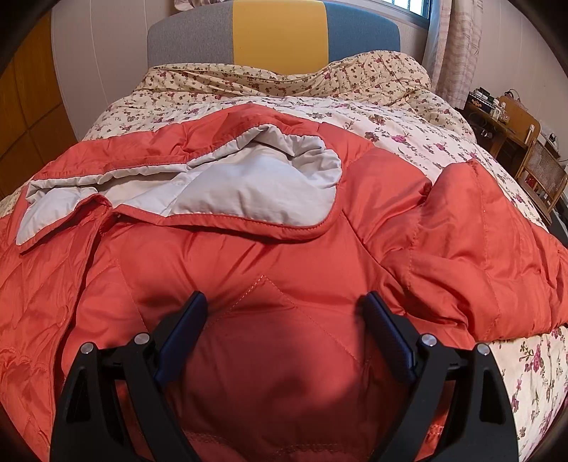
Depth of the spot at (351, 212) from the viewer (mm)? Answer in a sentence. The camera's distance to the spot at (351, 212) comes out to 127 millimetres.
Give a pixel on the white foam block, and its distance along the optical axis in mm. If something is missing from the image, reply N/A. N/A
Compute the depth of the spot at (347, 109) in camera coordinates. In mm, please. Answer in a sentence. The estimated depth of the spot at (347, 109) from the camera is 292 millimetres.
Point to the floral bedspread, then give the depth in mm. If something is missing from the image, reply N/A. (408, 135), 255 millimetres
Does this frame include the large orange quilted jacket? yes
